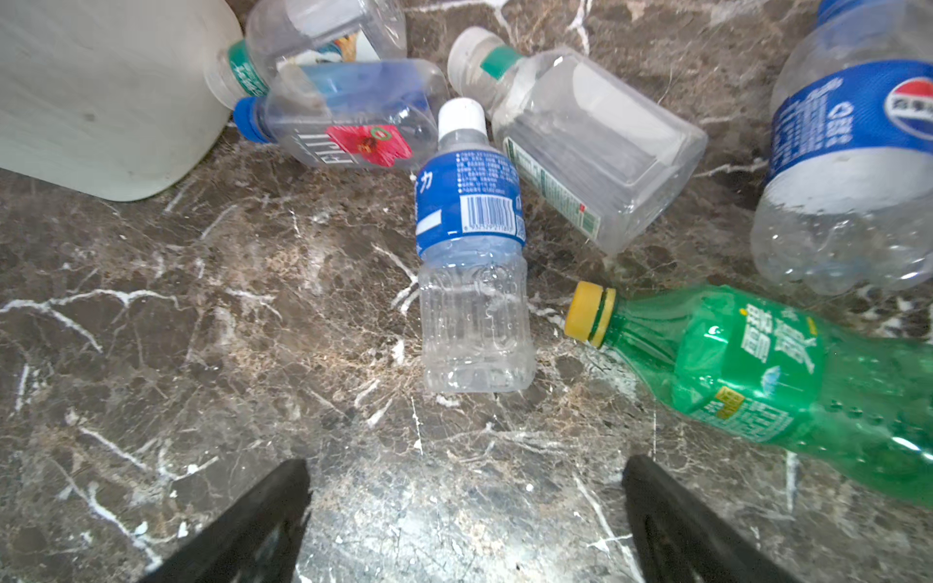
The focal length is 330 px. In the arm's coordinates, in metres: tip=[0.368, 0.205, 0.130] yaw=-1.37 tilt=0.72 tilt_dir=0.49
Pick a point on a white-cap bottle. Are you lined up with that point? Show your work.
White-cap bottle: at (477, 349)
Spot straight below the gripper: (505, 414)
Error right in the image ≈ -0.007 m
Error up in the image ≈ 0.036 m
Image right, in the arm's axes = (cos(yaw), sin(yaw)) = (cos(-1.37), sin(-1.37)) = (0.199, -0.980)
Image up, in the arm's axes = (-sin(yaw), cos(yaw)) = (0.980, 0.199)
Move = error right × image right + error up × image up = -0.007 × (0.199, -0.980) + 0.036 × (0.980, 0.199) = (0.034, 0.014) m
Goal = tip + move = (0.368, 0.205) + (0.034, 0.014) = (0.402, 0.219) m
Distance to move = √(0.034² + 0.014²) = 0.037 m
Lined up (within 0.02 m)? 0.037 ≥ 0.02, so no
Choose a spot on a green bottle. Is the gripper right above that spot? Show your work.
Green bottle: at (821, 391)
Spot straight below the gripper: (505, 414)
Error right in the image ≈ 0.129 m
Error up in the image ≈ 0.019 m
Image right, in the arm's axes = (cos(yaw), sin(yaw)) = (cos(-1.37), sin(-1.37)) = (0.199, -0.980)
Image up, in the arm's axes = (-sin(yaw), cos(yaw)) = (0.980, 0.199)
Move = error right × image right + error up × image up = 0.129 × (0.199, -0.980) + 0.019 × (0.980, 0.199) = (0.044, -0.123) m
Goal = tip + move = (0.368, 0.205) + (0.044, -0.123) = (0.412, 0.082) m
Distance to move = √(0.044² + (-0.123)²) = 0.131 m
Lined up (within 0.02 m)? 0.131 ≥ 0.02, so no
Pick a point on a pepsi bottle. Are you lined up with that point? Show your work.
Pepsi bottle: at (843, 217)
Spot straight below the gripper: (505, 414)
Error right in the image ≈ 0.153 m
Error up in the image ≈ 0.086 m
Image right, in the arm's axes = (cos(yaw), sin(yaw)) = (cos(-1.37), sin(-1.37)) = (0.199, -0.980)
Image up, in the arm's axes = (-sin(yaw), cos(yaw)) = (0.980, 0.199)
Move = error right × image right + error up × image up = 0.153 × (0.199, -0.980) + 0.086 × (0.980, 0.199) = (0.115, -0.133) m
Goal = tip + move = (0.368, 0.205) + (0.115, -0.133) = (0.483, 0.072) m
Distance to move = √(0.115² + (-0.133)²) = 0.176 m
Lined up (within 0.02 m)? 0.176 ≥ 0.02, so no
